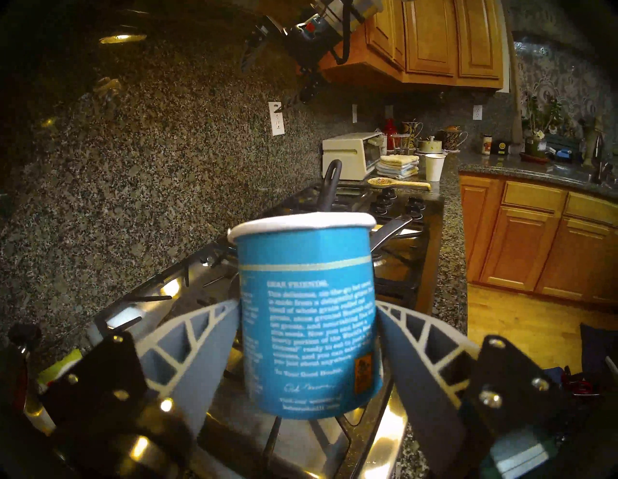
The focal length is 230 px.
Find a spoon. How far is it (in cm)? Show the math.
Location: (408, 183)
Endpoints: (367, 180), (431, 186)
Size in the image = √((431 − 367)² + (186 − 180)²) = 64 px
Physical size ≈ 25.0 cm
Depth = focal length × physical size ÷ size in the image = 230 × 25.0 ÷ 64 = 89.8 cm
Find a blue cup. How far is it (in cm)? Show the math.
Location: (305, 266)
Endpoints: (300, 214), (321, 418)
Size in the image = √((321 − 300)² + (418 − 214)²) = 205 px
Physical size ≈ 7.8 cm
Depth = focal length × physical size ÷ size in the image = 230 × 7.8 ÷ 205 = 8.8 cm
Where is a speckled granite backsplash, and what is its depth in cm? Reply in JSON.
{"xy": [159, 157], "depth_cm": 48.5}
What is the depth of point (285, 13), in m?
0.58
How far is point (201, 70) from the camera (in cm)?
52.0
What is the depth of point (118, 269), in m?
0.45
